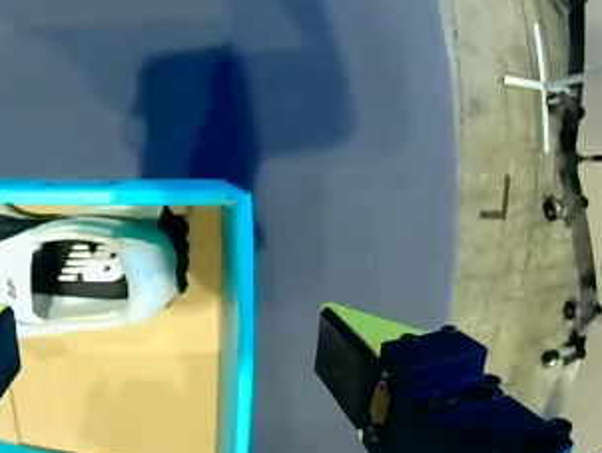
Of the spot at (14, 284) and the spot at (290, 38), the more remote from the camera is the spot at (290, 38).
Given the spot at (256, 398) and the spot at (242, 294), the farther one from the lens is the spot at (256, 398).
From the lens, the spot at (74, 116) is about 0.316 m away.
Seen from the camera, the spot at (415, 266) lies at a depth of 0.416 m.
